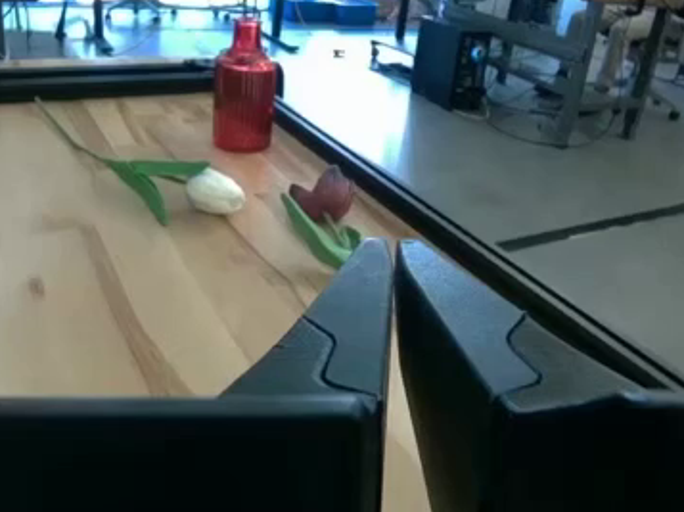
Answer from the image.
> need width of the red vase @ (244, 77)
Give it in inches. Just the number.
2.3
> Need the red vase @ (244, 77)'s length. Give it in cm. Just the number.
12.8
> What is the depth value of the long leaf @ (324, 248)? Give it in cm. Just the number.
44.1
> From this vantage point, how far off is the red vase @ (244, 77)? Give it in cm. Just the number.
59.3
